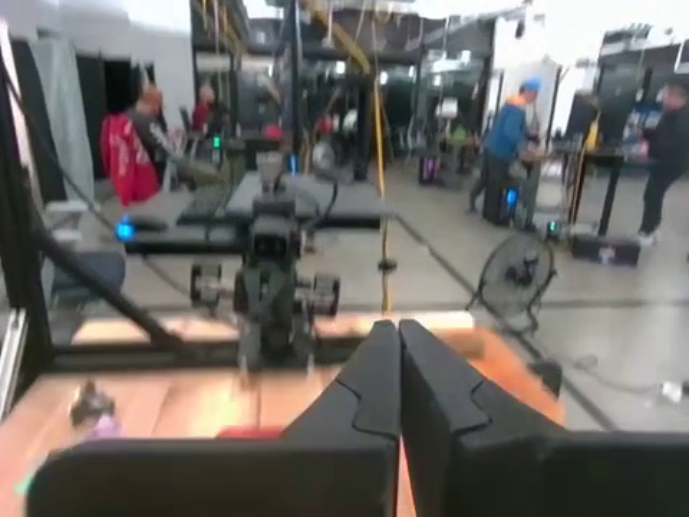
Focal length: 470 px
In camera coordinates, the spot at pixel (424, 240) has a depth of 4389 mm.
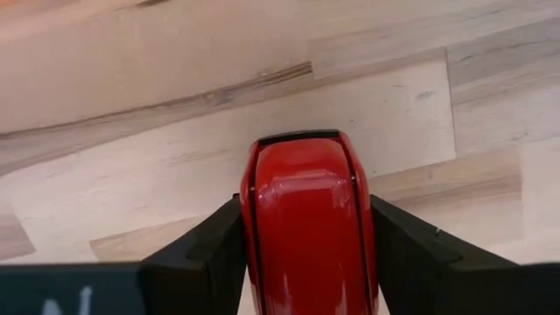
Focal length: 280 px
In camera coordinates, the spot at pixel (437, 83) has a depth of 113 mm.
